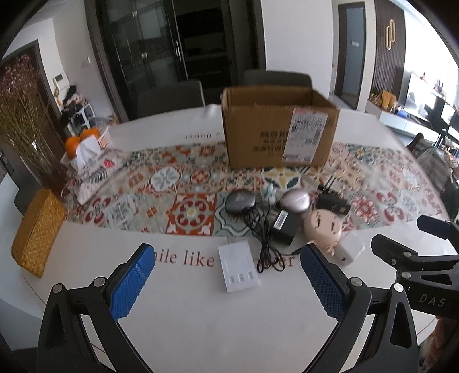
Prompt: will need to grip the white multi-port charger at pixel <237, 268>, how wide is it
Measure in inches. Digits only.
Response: 2.0

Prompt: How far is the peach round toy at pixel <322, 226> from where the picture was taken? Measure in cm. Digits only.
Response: 25.3

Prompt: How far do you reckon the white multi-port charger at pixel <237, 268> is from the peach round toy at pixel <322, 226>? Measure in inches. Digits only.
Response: 5.9

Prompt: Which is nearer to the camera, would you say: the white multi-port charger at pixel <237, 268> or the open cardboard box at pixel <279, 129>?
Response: white multi-port charger

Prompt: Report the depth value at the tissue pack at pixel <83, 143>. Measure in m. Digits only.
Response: 0.373

